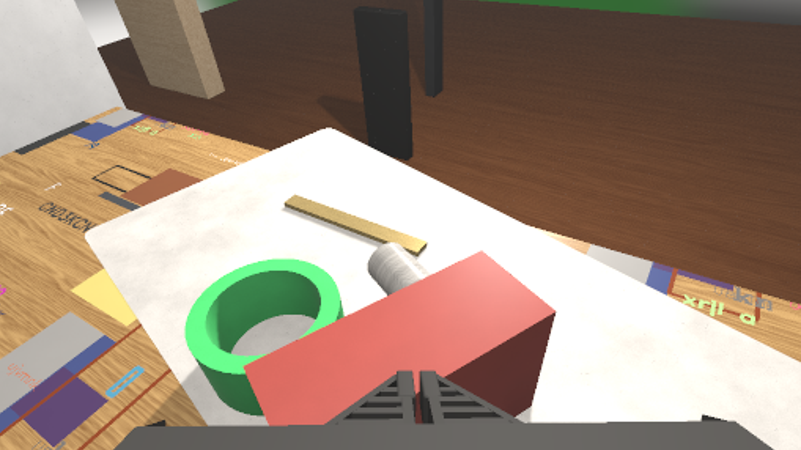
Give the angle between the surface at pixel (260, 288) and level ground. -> ~90 deg
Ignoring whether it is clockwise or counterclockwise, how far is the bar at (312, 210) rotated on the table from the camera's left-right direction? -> ~33 deg
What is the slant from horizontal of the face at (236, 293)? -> ~89 deg
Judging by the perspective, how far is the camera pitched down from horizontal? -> ~37 deg
